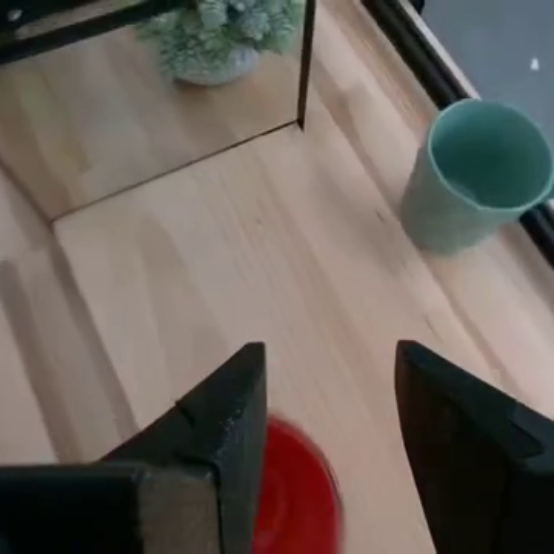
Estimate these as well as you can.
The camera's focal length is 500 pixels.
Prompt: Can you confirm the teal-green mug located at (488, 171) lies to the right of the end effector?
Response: yes

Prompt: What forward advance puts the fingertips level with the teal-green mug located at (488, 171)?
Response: The gripper's remaining advance to be level with the teal-green mug located at (488, 171) is 0.287 m.

